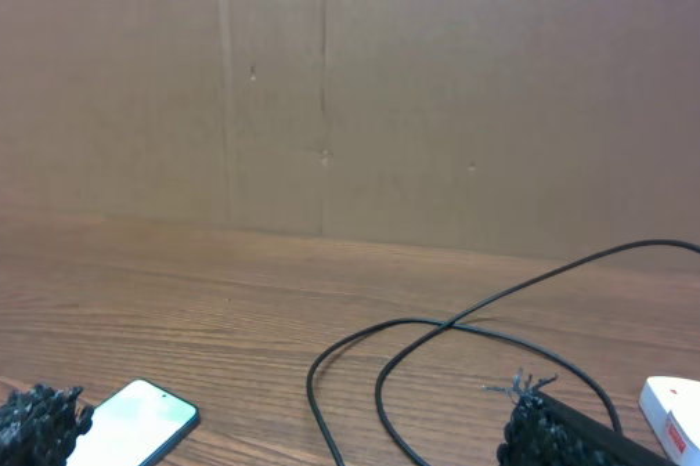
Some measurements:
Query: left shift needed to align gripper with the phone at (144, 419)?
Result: yes
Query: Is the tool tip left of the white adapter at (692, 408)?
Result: yes
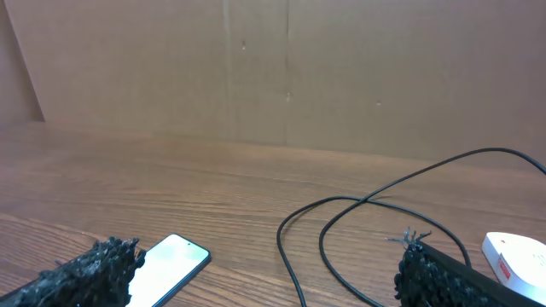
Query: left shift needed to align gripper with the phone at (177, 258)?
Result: yes
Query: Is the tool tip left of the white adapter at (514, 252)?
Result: yes
